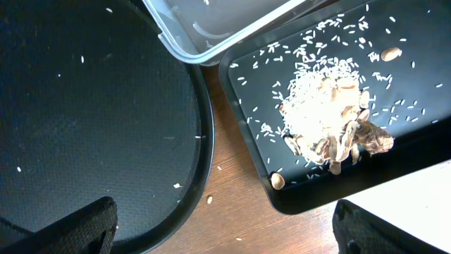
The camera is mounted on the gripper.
Do you know how far the fingertips are from the black tray seen at (420, 150) in inches? Digits only.
Answer: 10.7
